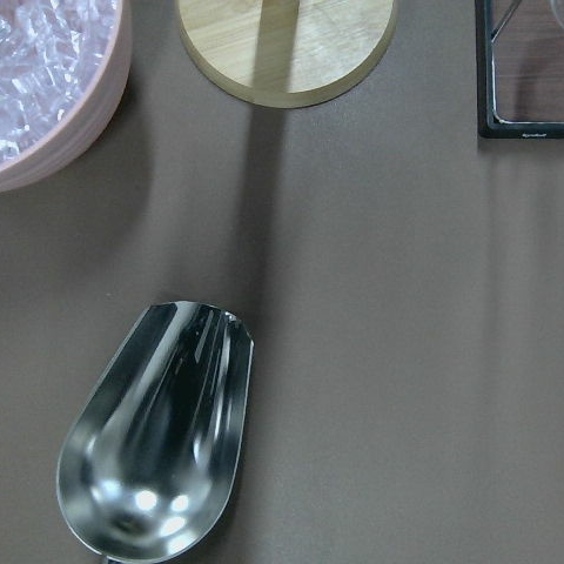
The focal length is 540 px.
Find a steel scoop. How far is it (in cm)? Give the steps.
Location: (158, 435)
Edges: (91, 394), (236, 477)
Span in the image = √((236 − 91)² + (477 − 394)²) = 167 px
Real span ≈ 9.8 cm
Depth = focal length × real span ÷ span in the image = 540 × 9.8 ÷ 167 = 31.7 cm
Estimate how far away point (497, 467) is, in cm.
34.3
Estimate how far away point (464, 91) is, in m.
0.367
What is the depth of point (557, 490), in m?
0.342
